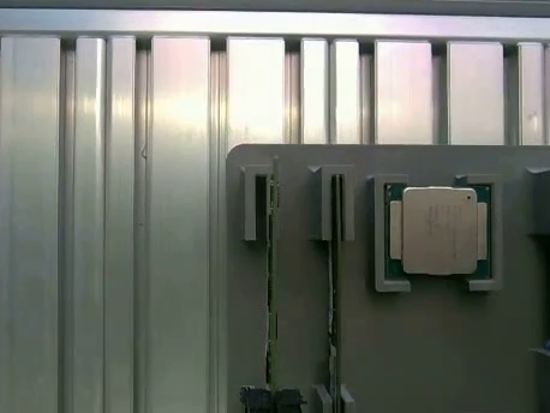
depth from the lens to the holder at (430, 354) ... 24.5 centimeters
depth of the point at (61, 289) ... 24.0 centimeters
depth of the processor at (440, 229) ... 23.6 centimeters
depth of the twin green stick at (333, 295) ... 23.6 centimeters
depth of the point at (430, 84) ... 26.3 centimeters
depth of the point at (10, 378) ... 23.3 centimeters
